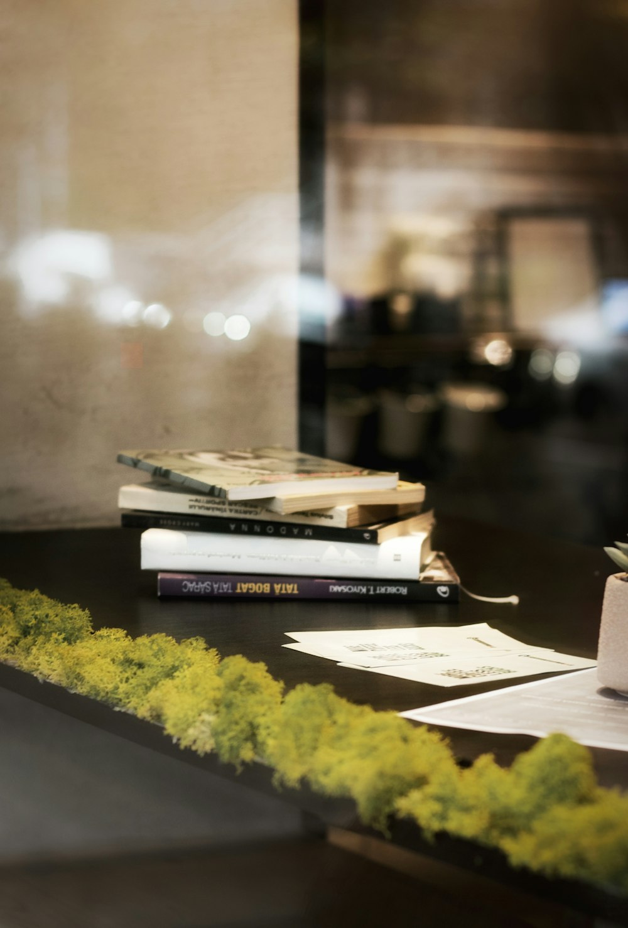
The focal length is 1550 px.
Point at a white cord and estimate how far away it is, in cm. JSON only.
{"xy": [492, 598], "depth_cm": 116.7}
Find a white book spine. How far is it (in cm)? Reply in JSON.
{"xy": [283, 556], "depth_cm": 111.4}
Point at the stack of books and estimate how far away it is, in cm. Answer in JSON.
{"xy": [282, 528], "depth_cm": 110.8}
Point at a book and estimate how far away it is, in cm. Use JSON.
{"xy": [283, 528], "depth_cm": 110.8}
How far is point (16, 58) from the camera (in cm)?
135.2
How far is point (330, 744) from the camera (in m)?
0.815
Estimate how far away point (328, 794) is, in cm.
79.3
